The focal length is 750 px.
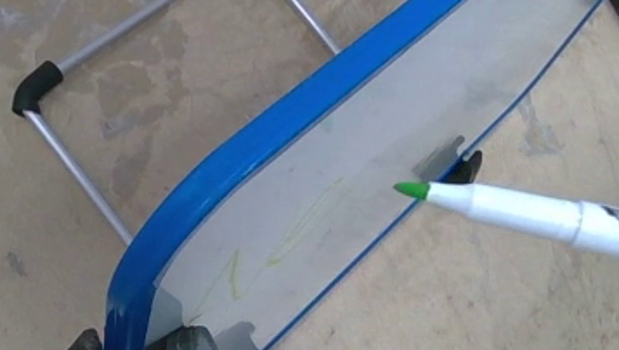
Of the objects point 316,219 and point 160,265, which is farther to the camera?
point 316,219

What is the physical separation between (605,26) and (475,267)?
0.201 metres

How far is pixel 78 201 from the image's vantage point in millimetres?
302

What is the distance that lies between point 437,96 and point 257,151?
0.081 meters

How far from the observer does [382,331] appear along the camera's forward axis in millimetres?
359

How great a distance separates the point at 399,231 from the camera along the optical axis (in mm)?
380

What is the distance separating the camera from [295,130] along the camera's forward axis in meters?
0.104

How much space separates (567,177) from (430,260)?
11.4 cm

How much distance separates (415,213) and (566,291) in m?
0.102

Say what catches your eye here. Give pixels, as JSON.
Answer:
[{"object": "wire stand", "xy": [146, 12]}]

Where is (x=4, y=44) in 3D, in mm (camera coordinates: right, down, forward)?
(-130, -56, 305)

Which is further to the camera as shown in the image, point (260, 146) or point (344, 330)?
point (344, 330)

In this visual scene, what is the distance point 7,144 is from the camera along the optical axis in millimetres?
293

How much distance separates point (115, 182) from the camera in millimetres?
312

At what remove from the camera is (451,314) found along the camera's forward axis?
38.2 centimetres

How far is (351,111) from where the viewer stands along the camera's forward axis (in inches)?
5.01

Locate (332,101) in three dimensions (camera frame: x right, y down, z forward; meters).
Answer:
(0.003, -0.010, 0.108)

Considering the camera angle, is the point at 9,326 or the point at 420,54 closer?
the point at 420,54
